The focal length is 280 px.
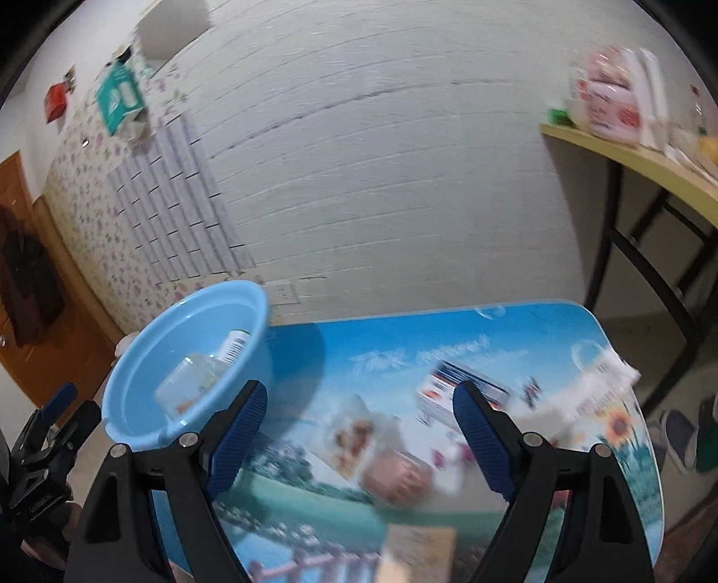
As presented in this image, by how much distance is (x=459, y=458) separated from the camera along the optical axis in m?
0.18

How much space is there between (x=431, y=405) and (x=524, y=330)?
6.00 inches

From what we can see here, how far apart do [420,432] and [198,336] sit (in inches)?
13.14

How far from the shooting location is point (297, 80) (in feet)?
1.56

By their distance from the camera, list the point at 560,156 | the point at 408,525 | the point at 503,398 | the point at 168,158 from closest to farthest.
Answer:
the point at 408,525, the point at 503,398, the point at 560,156, the point at 168,158

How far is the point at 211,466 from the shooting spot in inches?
2.37

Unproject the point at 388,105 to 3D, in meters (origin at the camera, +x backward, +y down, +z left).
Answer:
(-0.500, -0.462, -0.065)

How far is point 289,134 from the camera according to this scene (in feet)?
1.90

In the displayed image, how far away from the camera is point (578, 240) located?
1.940 feet

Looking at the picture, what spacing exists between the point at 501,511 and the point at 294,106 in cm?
79.8

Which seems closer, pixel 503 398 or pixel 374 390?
pixel 503 398

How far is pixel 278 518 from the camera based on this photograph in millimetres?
179

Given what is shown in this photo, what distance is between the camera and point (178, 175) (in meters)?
0.68

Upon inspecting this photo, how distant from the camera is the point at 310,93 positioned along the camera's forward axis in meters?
0.50

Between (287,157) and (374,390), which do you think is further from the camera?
(287,157)

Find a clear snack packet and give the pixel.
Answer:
(350, 435)

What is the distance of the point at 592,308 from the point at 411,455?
77.4 cm

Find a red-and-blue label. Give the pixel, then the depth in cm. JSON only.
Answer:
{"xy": [444, 386], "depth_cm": 22.7}

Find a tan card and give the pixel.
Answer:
[416,552]

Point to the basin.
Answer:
(180, 358)

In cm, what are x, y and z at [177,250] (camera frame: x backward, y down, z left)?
(-90.0, -23.1, 72.5)
